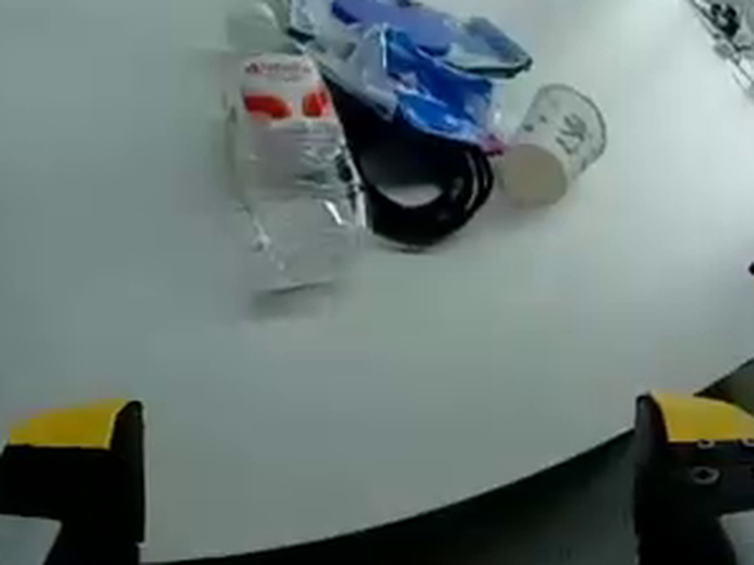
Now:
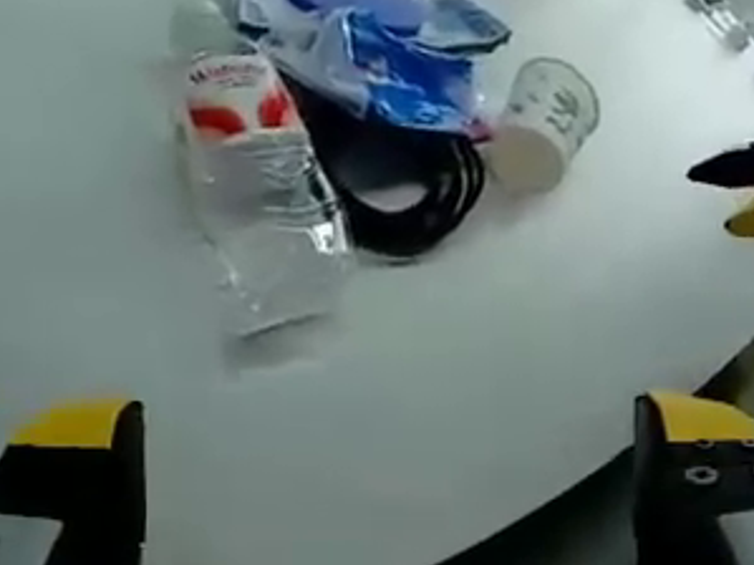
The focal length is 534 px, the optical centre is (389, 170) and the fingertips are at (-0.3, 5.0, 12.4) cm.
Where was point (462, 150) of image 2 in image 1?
[476, 159]
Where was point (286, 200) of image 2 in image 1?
[317, 178]
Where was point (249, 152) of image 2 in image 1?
[291, 135]
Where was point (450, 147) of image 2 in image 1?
[464, 156]
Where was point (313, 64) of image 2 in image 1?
[351, 70]
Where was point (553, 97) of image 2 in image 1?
[562, 120]
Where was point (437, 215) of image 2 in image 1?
[448, 212]
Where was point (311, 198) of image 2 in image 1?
[339, 179]
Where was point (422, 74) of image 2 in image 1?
[447, 90]
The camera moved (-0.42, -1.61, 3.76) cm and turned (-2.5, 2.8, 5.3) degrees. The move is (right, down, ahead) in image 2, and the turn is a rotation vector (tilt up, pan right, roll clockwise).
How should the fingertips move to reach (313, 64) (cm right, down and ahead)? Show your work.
Match in image 1: (351, 70)
Lens distortion: small
With the camera's turn undone = (351, 70) rotated by (2.5, -2.8, -5.3) degrees = (314, 50)
Shift in y = 50 - 64 = -14 px
Pixels from centre = 50 - 170 = -120 px
Depth = (focal length × move down - pixels from centre × move ahead) / shift = (534 × (-1.61) - (-120) × 3.76) / (-14) = (-859.74 - (-451.2)) / (-14) = -408.54 / (-14) = 29.2 cm
Right of the camera = (x - centre x) × depth / focal length = (313 - 389) × 29.2 / 534 = -4.2 cm
Down from the camera = (y - centre y) × depth / focal length = (64 - 170) × 29.2 / 534 = -5.8 cm
From the fingertips = (right, down, depth) - fingertips = (-4.2, -5.8, 29.2) - (-0.3, 5.0, 12.4) = (-3.9, -10.8, 16.8) cm
Would closing now pinch that exact spot? no
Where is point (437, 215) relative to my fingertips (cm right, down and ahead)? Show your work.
Match in image 1: (448, 212)
Lens distortion: small
With the camera's turn undone = (448, 212) rotated by (2.5, -2.8, -5.3) degrees = (424, 184)
Shift in y = 184 - 215 = -31 px
Pixels from centre = 184 - 170 = 14 px
Depth = (focal length × move down - pixels from centre × move ahead) / shift = (534 × (-1.61) - 14 × 3.76) / (-31) = (-859.74 - 52.64) / (-31) = -912.38 / (-31) = 29.4 cm
Right of the camera = (x - centre x) × depth / focal length = (437 - 389) × 29.4 / 534 = 2.6 cm
Down from the camera = (y - centre y) × depth / focal length = (215 - 170) × 29.4 / 534 = 2.5 cm
From the fingertips = (right, down, depth) - fingertips = (2.6, 2.5, 29.4) - (-0.3, 5.0, 12.4) = (2.9, -2.5, 17.0) cm
Would closing now pinch that exact spot? no
